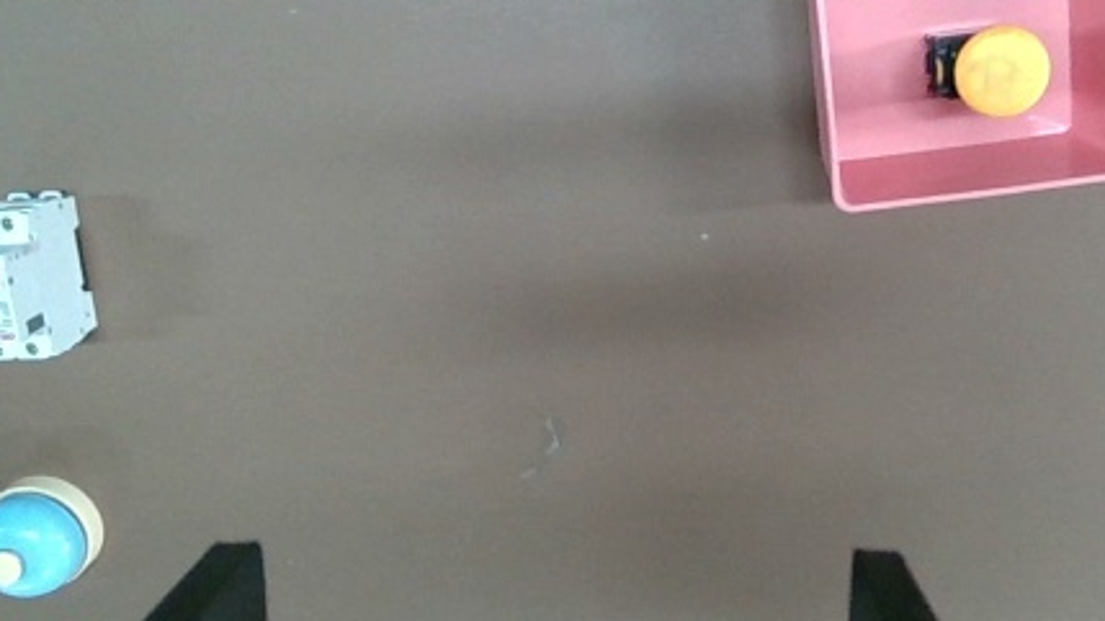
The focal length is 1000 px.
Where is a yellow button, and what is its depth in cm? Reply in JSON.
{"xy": [1000, 73], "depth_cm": 42.0}
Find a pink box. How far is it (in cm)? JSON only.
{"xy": [897, 145], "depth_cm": 51.1}
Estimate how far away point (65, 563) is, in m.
0.54
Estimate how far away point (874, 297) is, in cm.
53.1
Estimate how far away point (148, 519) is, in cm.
56.5
